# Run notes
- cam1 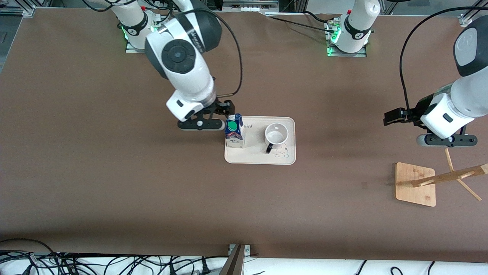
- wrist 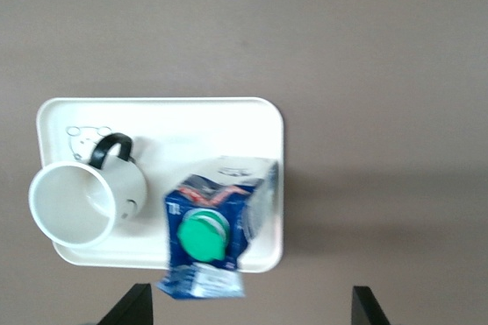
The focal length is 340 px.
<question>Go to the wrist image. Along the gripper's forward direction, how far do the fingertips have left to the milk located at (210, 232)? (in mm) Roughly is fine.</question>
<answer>64 mm.</answer>
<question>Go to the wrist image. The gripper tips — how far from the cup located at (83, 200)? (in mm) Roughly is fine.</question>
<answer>349 mm.</answer>
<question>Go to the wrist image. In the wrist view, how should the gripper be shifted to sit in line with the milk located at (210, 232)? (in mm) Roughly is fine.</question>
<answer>Left by 33 mm; up by 12 mm.</answer>
